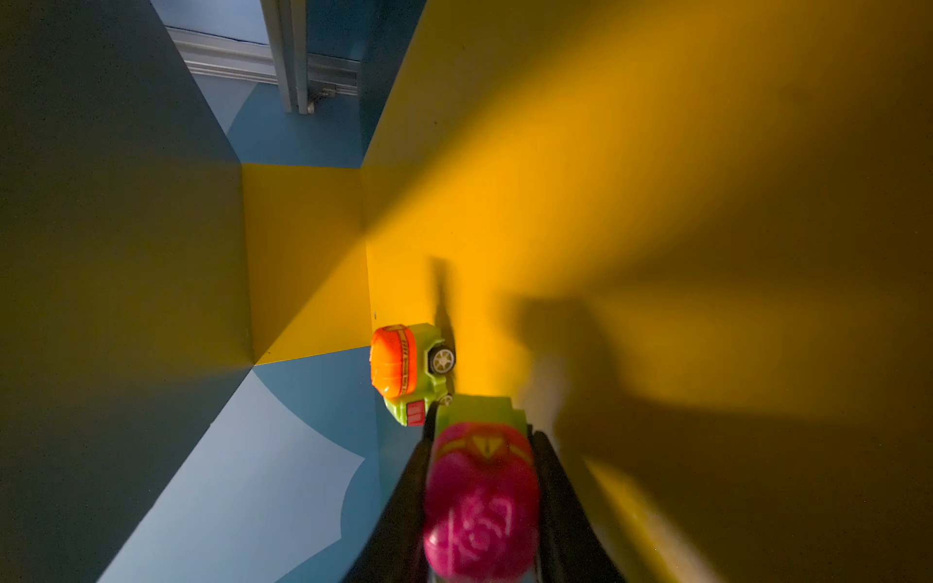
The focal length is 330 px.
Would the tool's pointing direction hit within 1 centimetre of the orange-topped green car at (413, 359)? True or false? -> false
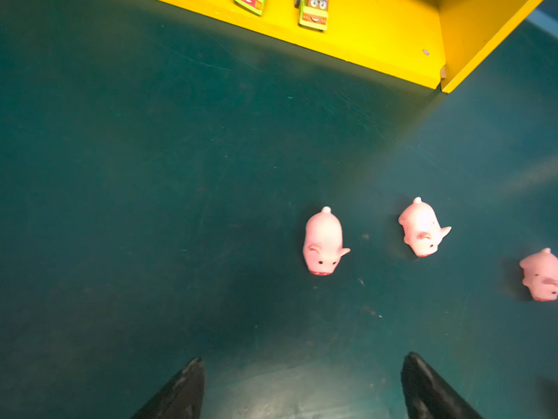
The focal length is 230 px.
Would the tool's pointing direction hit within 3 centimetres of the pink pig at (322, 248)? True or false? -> true
